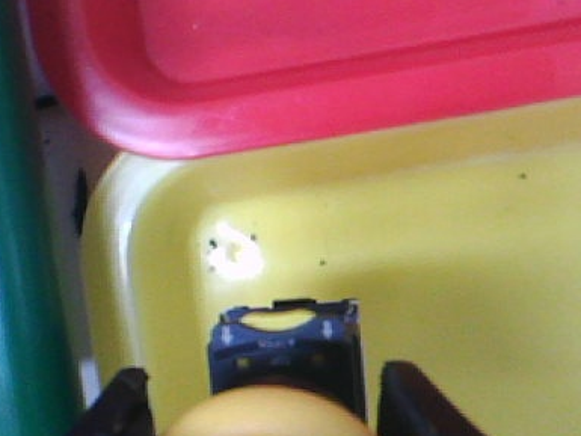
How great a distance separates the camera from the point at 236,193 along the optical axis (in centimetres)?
20.5

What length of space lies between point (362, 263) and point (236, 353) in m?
0.108

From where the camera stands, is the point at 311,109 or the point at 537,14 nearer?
the point at 311,109

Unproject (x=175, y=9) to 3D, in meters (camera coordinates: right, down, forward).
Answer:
(-0.032, -0.058, 0.208)

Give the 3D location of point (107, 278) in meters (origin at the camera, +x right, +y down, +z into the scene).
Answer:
(-0.046, 0.015, 0.185)

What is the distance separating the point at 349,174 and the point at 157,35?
6.6 centimetres

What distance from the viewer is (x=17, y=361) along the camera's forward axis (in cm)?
14.6

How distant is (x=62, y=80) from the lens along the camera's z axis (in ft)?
0.587

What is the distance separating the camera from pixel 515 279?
215mm

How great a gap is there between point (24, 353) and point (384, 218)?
10.8 cm

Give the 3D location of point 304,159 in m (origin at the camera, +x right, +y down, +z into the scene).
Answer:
(0.003, -0.015, 0.190)

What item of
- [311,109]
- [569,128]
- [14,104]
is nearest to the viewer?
[14,104]

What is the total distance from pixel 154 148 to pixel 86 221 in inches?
1.01

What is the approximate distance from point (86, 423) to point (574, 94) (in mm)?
140

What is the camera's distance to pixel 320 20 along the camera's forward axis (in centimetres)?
20.9

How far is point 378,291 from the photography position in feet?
0.701

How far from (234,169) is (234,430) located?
10.5 cm

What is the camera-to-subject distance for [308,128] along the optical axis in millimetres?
180

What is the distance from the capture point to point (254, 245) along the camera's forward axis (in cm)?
21.2

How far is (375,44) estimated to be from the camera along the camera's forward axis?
0.688 ft

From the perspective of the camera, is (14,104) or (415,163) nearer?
(14,104)

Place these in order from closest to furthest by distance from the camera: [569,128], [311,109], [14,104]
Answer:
[14,104]
[311,109]
[569,128]

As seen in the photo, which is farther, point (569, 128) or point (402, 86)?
point (569, 128)
